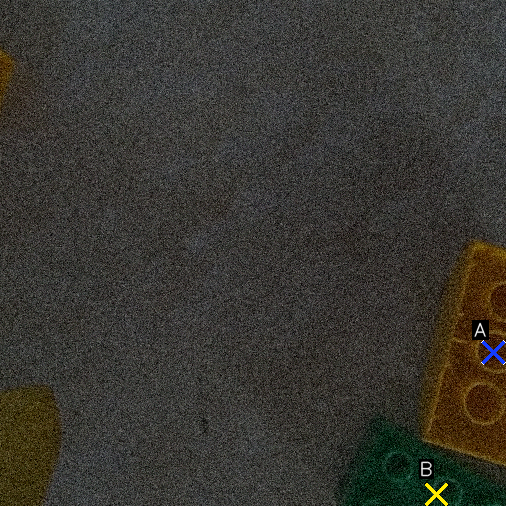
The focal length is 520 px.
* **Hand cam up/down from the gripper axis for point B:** down
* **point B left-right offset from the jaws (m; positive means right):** 0.043
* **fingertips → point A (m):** 0.095
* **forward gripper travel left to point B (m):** 0.034
